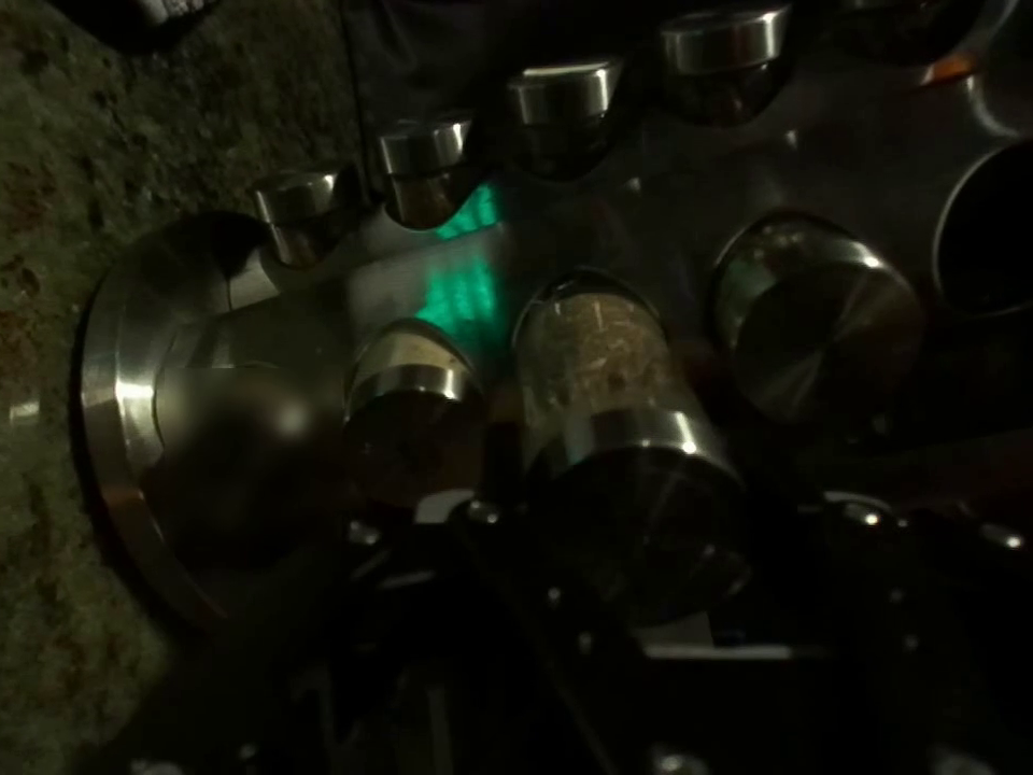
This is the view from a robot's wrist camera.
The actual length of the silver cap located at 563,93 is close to 3.8 cm.
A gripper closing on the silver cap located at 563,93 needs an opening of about 2.1 cm.
